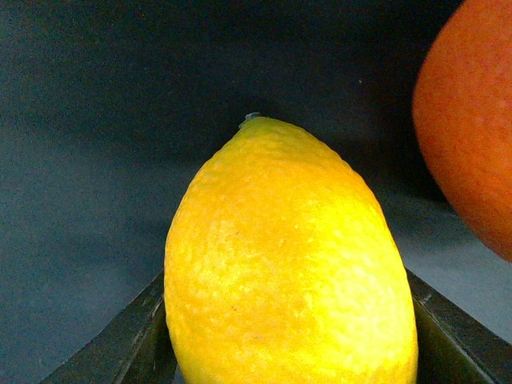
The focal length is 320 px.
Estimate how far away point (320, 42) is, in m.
0.11
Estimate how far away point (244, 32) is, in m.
0.11
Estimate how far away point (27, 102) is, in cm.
10.9
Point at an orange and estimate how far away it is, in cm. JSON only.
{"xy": [472, 120], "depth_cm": 6.8}
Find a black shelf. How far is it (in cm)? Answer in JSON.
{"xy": [97, 120], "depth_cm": 11.0}
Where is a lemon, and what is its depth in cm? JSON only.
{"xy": [288, 256], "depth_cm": 5.9}
